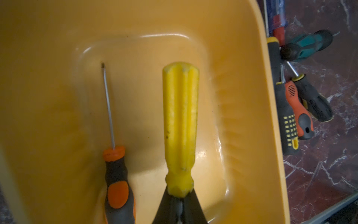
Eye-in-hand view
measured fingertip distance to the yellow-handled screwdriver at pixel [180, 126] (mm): 57
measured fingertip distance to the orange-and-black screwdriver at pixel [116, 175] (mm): 58
